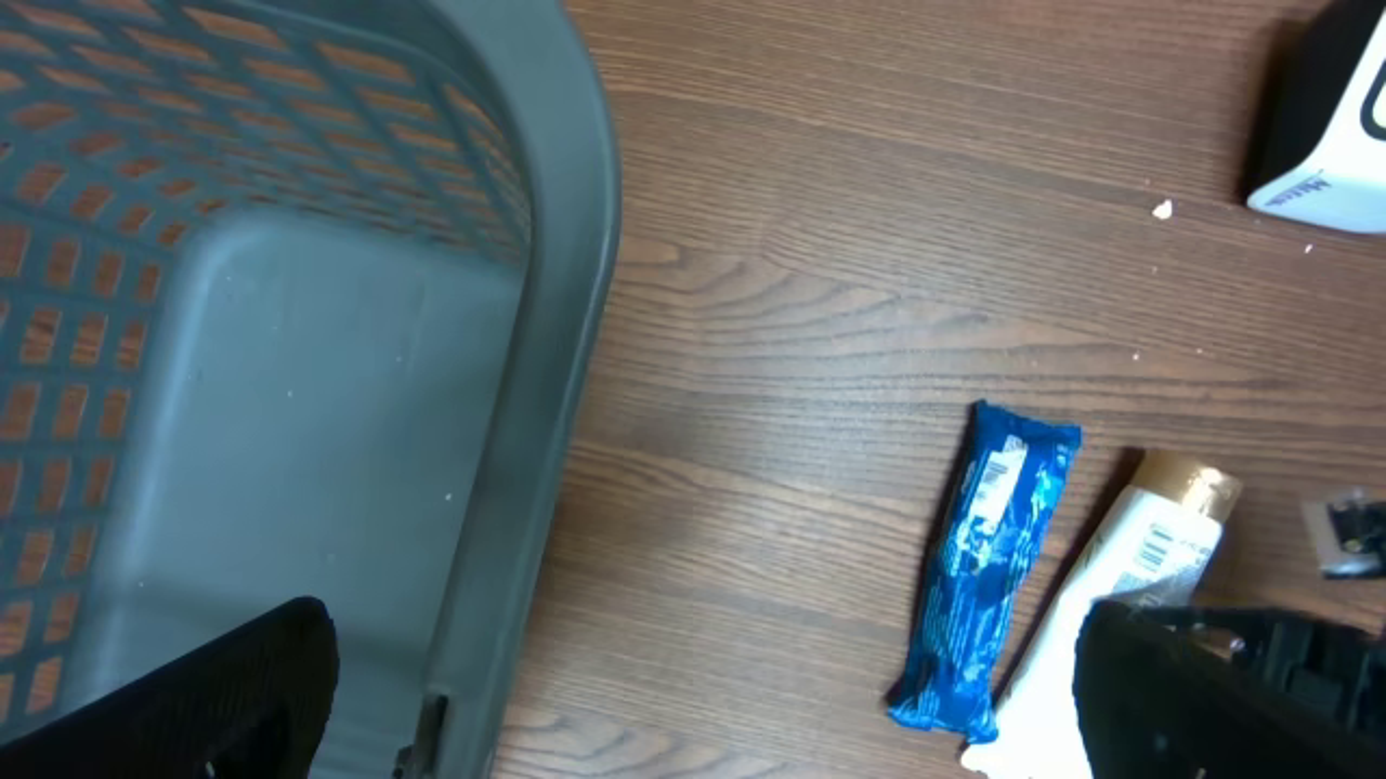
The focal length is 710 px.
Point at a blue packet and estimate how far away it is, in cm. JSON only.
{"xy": [1023, 453], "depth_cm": 38.6}
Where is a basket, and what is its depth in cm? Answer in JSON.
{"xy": [310, 176], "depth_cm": 32.7}
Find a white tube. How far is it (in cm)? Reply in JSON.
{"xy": [1153, 544], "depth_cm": 37.2}
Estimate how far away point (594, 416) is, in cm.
41.6
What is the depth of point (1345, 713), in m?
0.286
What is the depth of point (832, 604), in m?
0.414
